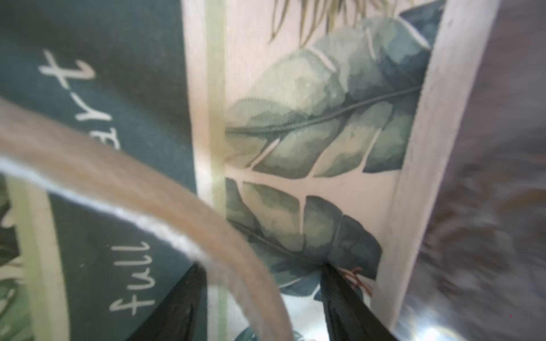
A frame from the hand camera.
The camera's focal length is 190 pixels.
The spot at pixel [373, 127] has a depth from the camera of 3.1 inches.
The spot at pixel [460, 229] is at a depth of 3.1 inches.
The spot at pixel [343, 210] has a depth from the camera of 3.5 inches.
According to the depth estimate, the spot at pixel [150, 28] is 2.5 inches from the camera.
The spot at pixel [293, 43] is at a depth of 2.7 inches.
